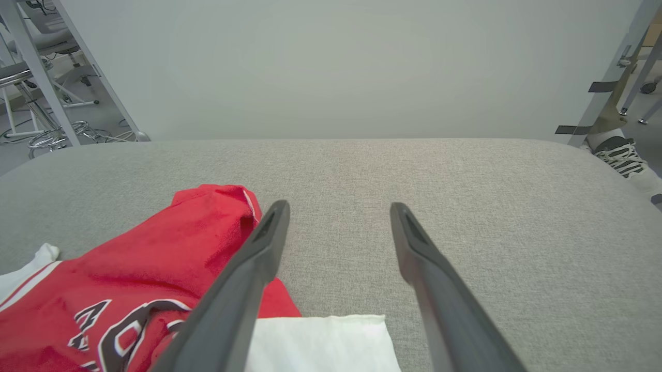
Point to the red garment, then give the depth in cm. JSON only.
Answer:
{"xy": [155, 258], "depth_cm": 20.2}

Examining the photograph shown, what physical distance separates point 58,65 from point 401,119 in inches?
119.54

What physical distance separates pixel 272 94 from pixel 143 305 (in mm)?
536

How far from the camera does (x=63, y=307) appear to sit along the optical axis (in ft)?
0.648

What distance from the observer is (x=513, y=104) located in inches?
20.16

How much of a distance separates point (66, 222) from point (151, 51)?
0.489m

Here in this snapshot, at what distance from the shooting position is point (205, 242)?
0.657 feet

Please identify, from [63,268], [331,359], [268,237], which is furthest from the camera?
[63,268]

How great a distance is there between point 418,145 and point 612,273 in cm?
25.7

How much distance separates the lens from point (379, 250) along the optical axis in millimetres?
240

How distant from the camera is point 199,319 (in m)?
0.058

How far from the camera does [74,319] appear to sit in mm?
184

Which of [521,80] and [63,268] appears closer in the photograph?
[63,268]

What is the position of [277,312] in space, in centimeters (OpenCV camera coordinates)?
(-4.0, 9.7, 19.1)

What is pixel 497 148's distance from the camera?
14.73 inches

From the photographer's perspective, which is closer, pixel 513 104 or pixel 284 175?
pixel 284 175

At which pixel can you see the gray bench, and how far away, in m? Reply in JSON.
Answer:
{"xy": [465, 196], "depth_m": 0.288}

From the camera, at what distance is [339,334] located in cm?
18.4

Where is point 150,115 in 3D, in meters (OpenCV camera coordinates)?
(-0.540, -0.208, 0.752)
